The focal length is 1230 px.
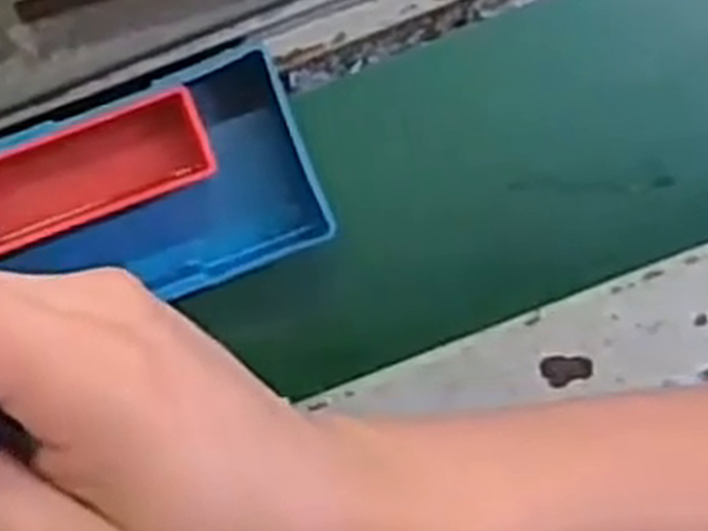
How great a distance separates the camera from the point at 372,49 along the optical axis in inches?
18.07

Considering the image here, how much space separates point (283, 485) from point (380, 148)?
207 mm

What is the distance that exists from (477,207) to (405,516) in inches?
7.19

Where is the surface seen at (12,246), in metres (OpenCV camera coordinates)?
(-0.112, -0.006, 0.394)

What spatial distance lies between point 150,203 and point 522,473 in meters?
0.17

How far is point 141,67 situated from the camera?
1.328ft

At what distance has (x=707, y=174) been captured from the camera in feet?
1.52

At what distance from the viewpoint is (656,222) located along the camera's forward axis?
1.507 feet

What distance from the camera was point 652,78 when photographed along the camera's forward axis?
1.518 feet

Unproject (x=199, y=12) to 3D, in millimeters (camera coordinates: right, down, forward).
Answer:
(-50, -83, 401)

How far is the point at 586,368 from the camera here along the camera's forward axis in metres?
0.46

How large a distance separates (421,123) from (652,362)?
11.4 cm

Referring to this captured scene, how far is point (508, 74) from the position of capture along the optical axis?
0.46m

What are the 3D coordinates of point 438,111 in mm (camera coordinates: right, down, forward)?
(28, -55, 450)

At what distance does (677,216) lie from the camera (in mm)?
461

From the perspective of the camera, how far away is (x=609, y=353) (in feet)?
1.50
